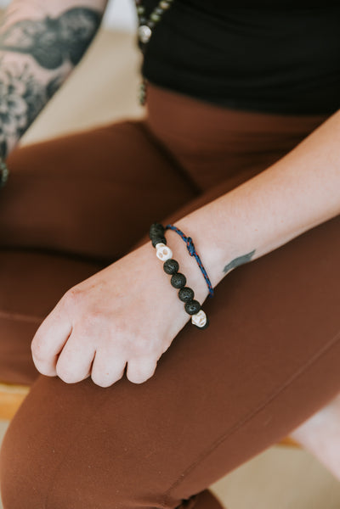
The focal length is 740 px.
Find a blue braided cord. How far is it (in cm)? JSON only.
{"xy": [193, 254], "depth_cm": 43.2}
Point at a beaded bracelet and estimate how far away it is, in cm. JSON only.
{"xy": [177, 276], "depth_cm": 42.1}
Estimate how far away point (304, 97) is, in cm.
52.5
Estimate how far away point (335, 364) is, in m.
0.436
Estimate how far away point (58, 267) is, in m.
0.546
